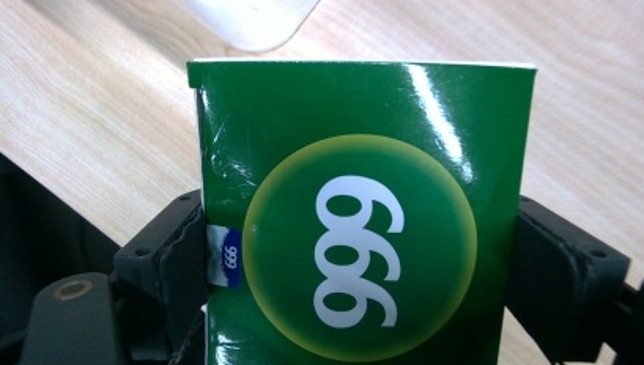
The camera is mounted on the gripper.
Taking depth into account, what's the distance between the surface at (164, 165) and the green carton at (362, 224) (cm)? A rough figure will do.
16
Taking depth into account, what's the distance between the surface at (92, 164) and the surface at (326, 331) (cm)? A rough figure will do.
19
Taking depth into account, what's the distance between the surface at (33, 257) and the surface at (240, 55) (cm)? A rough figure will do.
20
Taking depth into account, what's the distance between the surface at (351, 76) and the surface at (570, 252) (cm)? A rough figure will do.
6
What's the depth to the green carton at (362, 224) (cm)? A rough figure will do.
8
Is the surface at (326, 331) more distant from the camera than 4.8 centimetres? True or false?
True.
